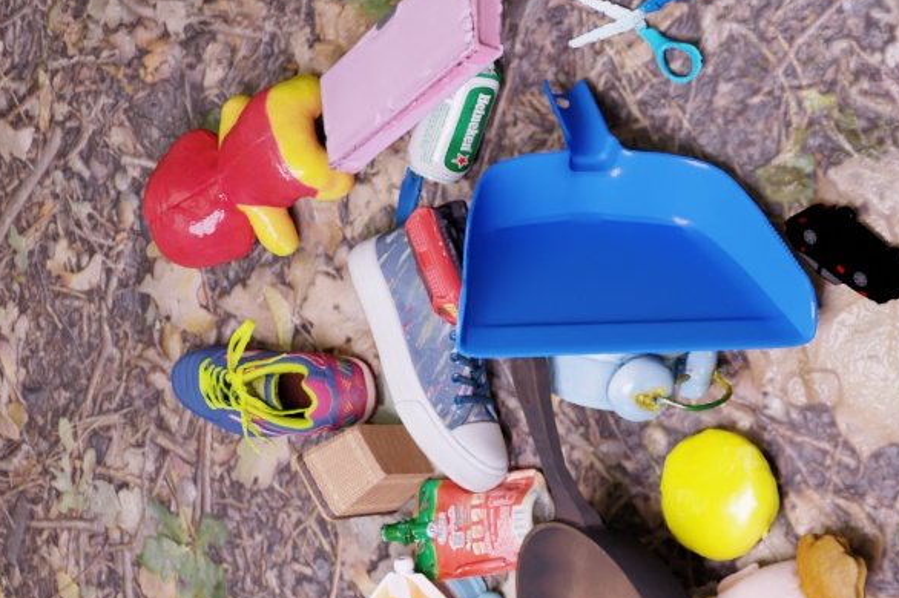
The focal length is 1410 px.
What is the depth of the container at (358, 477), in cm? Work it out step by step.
Edge pixels: (315, 499), (417, 445)
Real size ≈ 9.6 cm
Size in the image = √((417 − 315)² + (499 − 445)²) = 115 px
Distance = focal length × real size / size in the image = 1410 × 9.6 / 115 = 117.7 cm
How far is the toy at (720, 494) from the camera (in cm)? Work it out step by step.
Edge pixels: (718, 428), (718, 561)
Real size ≈ 9.5 cm
Size in the image = 561 − 428 = 133 px
Distance = focal length × real size / size in the image = 1410 × 9.5 / 133 = 100.7 cm
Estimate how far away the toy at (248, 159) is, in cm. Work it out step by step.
Edge pixels: (156, 247), (355, 176)
Real size ≈ 18.7 cm
Size in the image = √((355 − 156)² + (247 − 176)²) = 211 px
Distance = focal length × real size / size in the image = 1410 × 18.7 / 211 = 125.0 cm
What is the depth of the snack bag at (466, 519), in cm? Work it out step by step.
Edge pixels: (381, 534), (552, 515)
Real size ≈ 13.8 cm
Size in the image = √((552 − 381)² + (534 − 515)²) = 172 px
Distance = focal length × real size / size in the image = 1410 × 13.8 / 172 = 113.1 cm
